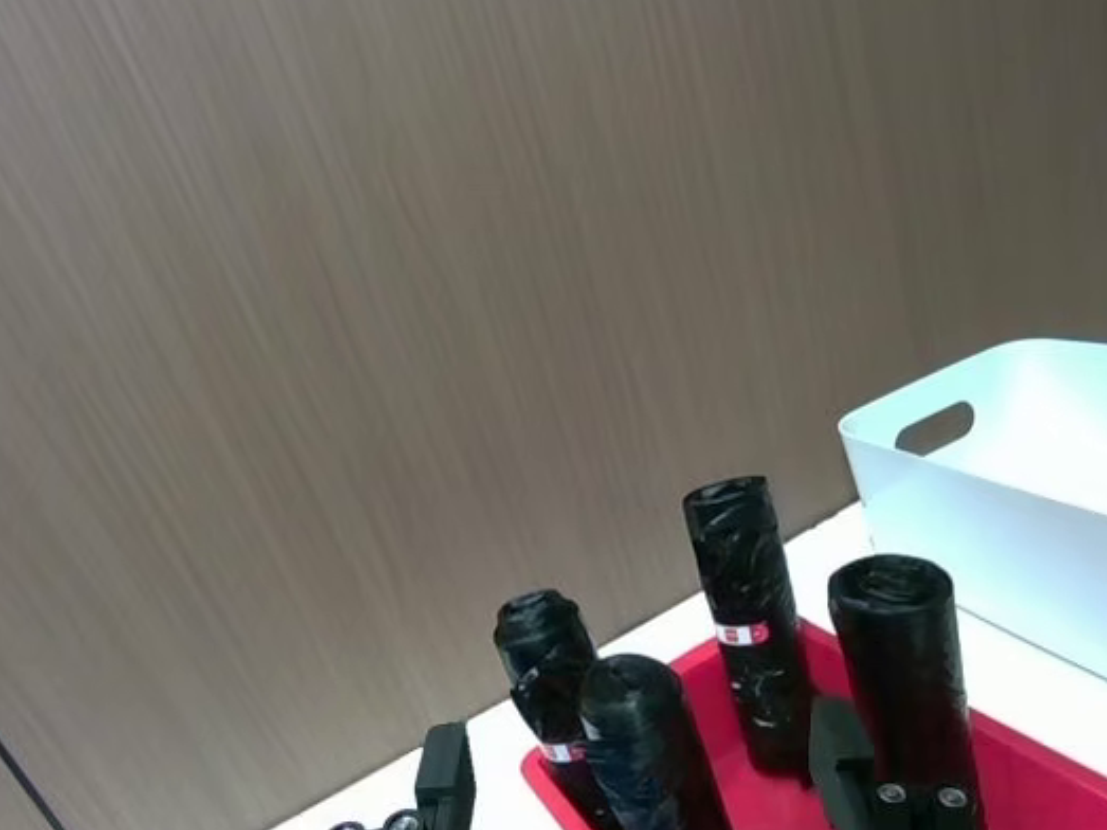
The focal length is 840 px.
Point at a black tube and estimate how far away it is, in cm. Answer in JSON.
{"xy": [648, 761], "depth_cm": 29.4}
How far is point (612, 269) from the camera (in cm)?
58.1
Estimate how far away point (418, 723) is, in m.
0.58
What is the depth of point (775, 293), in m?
0.65
